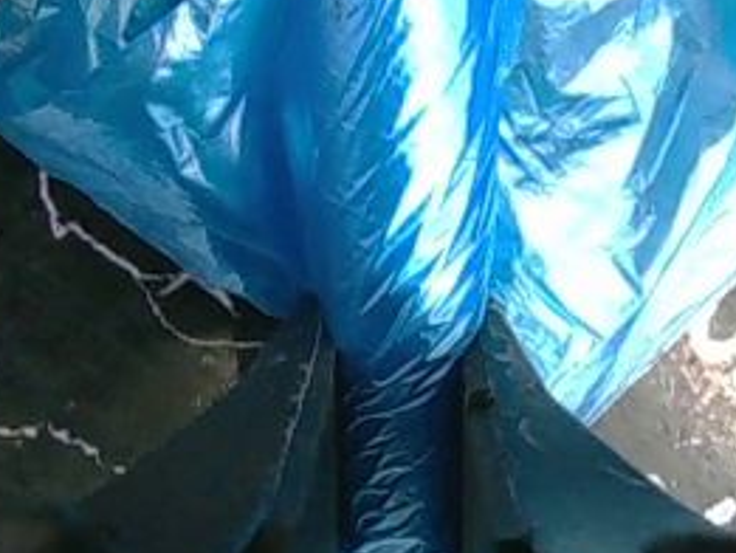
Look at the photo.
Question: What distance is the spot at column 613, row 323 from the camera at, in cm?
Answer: approx. 15.6 cm

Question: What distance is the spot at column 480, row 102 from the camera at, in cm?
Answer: approx. 12.0 cm

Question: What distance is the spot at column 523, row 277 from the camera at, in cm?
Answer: approx. 15.0 cm

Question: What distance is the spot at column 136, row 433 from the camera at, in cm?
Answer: approx. 15.8 cm

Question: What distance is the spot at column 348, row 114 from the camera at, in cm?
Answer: approx. 11.6 cm

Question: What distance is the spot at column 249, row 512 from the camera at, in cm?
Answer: approx. 8.2 cm

